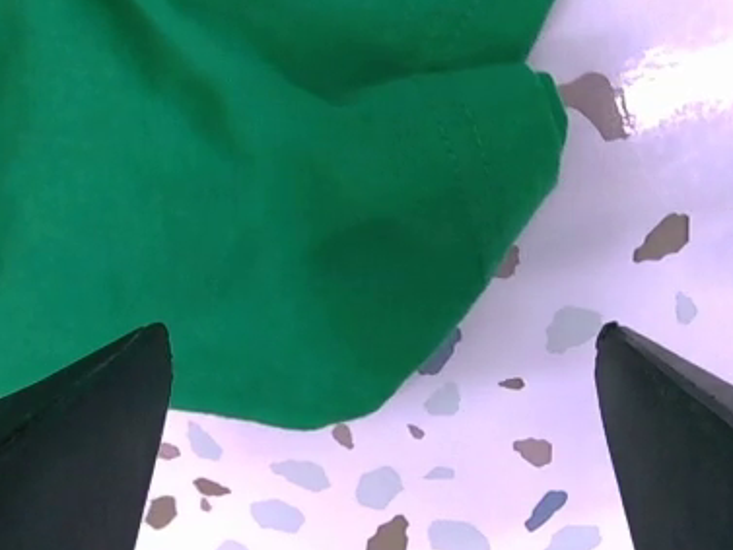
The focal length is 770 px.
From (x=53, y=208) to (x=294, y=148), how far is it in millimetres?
64

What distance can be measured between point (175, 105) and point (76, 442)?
94mm

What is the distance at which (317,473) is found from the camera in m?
0.22

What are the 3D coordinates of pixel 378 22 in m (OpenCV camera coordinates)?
(0.003, -0.054, 0.163)

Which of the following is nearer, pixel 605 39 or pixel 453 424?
pixel 605 39

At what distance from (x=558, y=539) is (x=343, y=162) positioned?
12.3 centimetres

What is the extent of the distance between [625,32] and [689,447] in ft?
0.31

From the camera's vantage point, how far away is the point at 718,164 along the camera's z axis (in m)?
0.17

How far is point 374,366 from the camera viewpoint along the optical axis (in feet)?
0.65

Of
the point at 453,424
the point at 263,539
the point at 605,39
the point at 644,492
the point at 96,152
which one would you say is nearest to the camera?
the point at 644,492

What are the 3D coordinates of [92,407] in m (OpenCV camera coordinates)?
(-0.039, 0.019, 0.110)

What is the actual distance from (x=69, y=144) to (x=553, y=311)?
123 millimetres

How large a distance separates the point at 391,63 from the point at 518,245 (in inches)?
2.04

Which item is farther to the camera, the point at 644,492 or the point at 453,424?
the point at 453,424

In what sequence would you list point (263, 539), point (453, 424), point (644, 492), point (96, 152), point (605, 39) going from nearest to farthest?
point (644, 492) → point (605, 39) → point (96, 152) → point (453, 424) → point (263, 539)

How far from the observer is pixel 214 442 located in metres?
0.22

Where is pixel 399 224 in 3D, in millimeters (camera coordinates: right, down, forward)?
(8, -12, 179)

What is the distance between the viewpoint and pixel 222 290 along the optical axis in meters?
0.19

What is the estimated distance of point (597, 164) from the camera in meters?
0.17

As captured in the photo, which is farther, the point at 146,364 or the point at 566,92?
the point at 566,92

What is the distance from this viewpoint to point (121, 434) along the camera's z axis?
0.12m

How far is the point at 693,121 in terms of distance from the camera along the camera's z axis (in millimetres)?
165

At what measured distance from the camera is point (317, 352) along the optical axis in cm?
19.8
